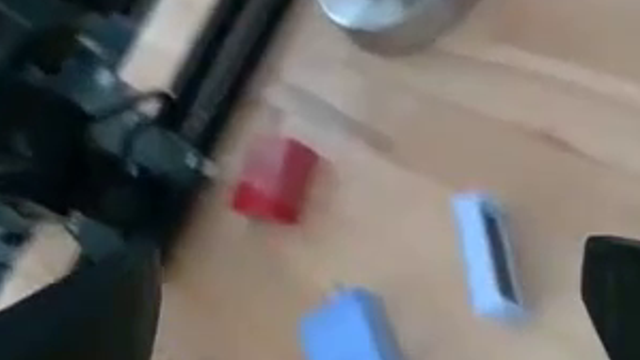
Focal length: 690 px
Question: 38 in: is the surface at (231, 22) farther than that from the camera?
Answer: Nope

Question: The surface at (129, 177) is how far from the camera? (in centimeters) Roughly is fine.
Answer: 54

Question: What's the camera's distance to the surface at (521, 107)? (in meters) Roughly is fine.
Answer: 0.40

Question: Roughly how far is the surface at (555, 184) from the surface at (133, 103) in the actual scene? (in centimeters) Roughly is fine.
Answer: 36

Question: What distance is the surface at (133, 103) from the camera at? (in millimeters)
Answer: 588

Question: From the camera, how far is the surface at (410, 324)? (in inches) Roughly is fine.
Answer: 16

